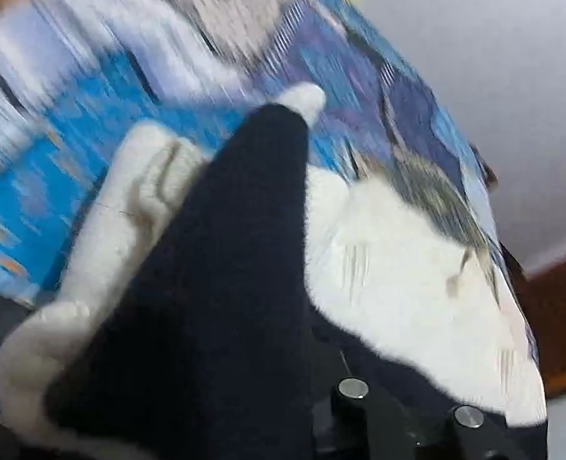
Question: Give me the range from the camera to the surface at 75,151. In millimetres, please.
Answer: I'd say 218 mm.

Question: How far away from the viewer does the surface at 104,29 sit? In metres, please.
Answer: Roughly 0.279 m from the viewpoint.

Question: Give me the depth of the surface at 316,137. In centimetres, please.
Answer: Looks like 33.8 cm.

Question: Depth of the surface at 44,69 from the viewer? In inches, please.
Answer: Roughly 9.6 in from the viewpoint.

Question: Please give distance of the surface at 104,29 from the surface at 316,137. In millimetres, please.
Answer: Roughly 216 mm.

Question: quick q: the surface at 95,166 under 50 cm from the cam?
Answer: yes

